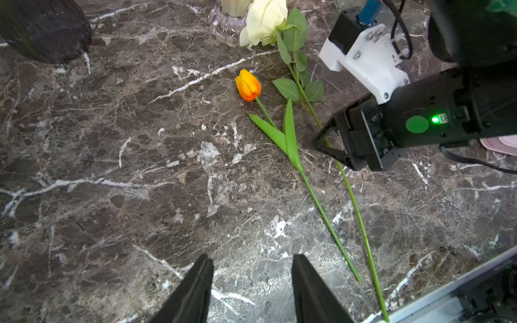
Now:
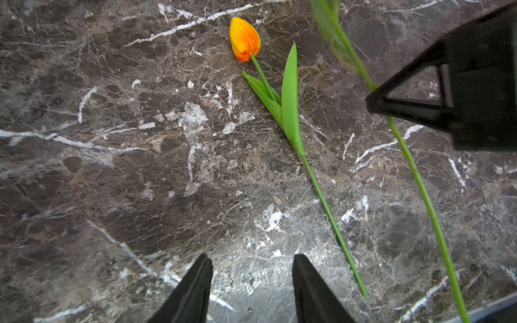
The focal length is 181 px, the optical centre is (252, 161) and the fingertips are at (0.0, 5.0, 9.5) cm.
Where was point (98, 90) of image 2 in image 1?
[132, 139]
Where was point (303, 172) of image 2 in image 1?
[298, 187]
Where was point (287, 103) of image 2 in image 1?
[289, 131]
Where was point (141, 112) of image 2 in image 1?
[167, 154]
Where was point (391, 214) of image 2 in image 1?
[372, 213]
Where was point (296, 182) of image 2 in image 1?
[294, 196]
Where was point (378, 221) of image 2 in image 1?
[362, 220]
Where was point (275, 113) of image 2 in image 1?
[279, 140]
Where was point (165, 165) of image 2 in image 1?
[190, 193]
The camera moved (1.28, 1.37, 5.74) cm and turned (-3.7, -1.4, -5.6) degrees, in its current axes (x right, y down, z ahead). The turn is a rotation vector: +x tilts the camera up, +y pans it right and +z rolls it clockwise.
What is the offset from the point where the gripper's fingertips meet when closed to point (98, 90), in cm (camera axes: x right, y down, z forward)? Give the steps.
In image 1: (132, 139)
Lens distortion: small
Corrected for the turn = (132, 139) rotated by (3.7, 1.4, 5.6) degrees = (140, 116)
Parallax in x = 140 - 98 = 42 px
Pixels from centre = 140 - 252 = -112 px
Depth = (focal length * move right - pixels from centre * move ahead) / parallax = (181 * 1.28 - (-112) * 5.74) / 42 = (231.68 - (-642.88)) / 42 = 874.56 / 42 = 20.8 cm
Right of the camera: about -17.7 cm
Down from the camera: about -7.7 cm
Offset = (right, down, depth) - fingertips = (-17.7, -7.7, 20.8) - (0.0, 5.0, 9.5) = (-17.7, -12.7, 11.3) cm
Between the fingers? no
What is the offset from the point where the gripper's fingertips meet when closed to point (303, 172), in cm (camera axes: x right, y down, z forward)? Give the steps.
In image 1: (298, 187)
Lens distortion: small
Corrected for the turn = (298, 187) rotated by (3.7, 1.4, 5.6) degrees = (300, 180)
Parallax in y = 180 - 172 = 8 px, too small to triangulate
Depth by eye: about 22.1 cm
Right of the camera = (x - centre x) * depth / focal length = (303 - 252) * 22.1 / 181 = 6.2 cm
Down from the camera = (y - centre y) * depth / focal length = (172 - 161) * 22.1 / 181 = 1.3 cm
Offset = (right, down, depth) - fingertips = (6.2, 1.3, 22.1) - (0.0, 5.0, 9.5) = (6.2, -3.7, 12.6) cm
Between the fingers? no
